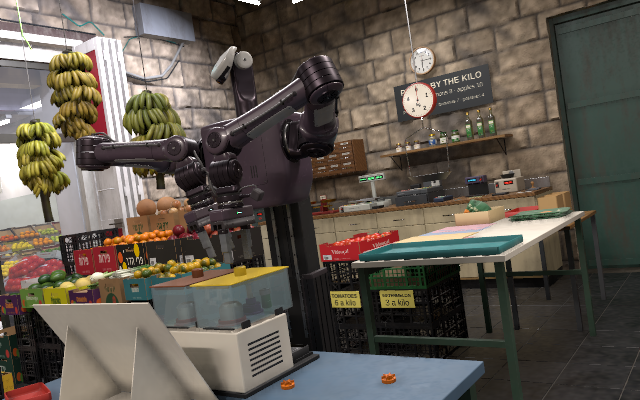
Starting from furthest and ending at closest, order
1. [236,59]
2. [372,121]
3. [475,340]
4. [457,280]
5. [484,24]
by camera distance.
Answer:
[372,121] → [484,24] → [457,280] → [475,340] → [236,59]

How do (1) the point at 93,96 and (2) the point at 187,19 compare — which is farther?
(2) the point at 187,19

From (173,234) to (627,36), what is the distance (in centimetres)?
440.7

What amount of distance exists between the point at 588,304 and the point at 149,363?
3.218 metres

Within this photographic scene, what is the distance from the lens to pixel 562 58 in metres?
5.653

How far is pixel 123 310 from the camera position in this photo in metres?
1.214

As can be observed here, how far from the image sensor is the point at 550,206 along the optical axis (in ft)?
12.734

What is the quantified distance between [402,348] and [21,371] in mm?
3050

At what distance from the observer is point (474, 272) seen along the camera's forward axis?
219.27 inches

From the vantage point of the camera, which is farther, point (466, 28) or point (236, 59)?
point (466, 28)

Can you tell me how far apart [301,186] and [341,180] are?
5.416 metres

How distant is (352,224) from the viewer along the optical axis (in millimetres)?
6272

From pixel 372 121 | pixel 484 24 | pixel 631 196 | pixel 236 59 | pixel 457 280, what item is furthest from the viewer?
pixel 372 121

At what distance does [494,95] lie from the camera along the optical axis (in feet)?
19.466

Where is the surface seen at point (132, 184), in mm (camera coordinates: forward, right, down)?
(5662, -1834, -152)

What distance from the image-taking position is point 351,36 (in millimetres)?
6844

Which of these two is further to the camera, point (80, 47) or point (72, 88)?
point (80, 47)

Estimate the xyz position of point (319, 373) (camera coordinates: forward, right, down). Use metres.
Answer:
(1.398, -0.001, 0.419)

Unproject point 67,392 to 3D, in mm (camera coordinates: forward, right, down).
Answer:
(1348, -588, 448)

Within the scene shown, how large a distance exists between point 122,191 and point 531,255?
387.0 cm

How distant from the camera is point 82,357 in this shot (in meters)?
1.389

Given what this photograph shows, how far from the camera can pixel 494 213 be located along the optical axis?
3798 mm

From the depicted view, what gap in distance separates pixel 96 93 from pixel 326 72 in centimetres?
344.3
